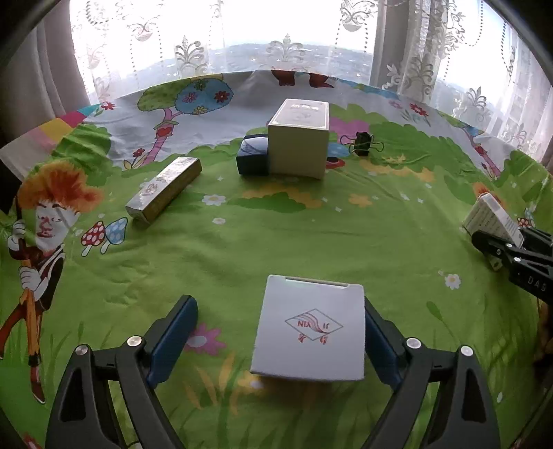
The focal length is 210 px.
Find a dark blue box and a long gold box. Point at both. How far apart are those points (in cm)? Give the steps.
Dark blue box: pixel (252, 155), depth ≈ 17.8 cm
Long gold box: pixel (164, 188), depth ≈ 16.0 cm
Offset across the image ≈ 8.0 cm
Depth offset = 17.8 - 16.0 = 1.8 cm
Distance = √(offset across the image² + depth offset²) = √(8.0² + 1.8²) = 8.2 cm
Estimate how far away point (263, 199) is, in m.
0.173
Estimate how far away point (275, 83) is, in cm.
28.2
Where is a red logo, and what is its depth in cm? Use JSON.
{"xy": [309, 328], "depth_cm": 7.2}
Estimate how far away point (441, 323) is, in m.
0.102
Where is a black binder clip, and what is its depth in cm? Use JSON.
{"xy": [361, 143], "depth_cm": 21.2}
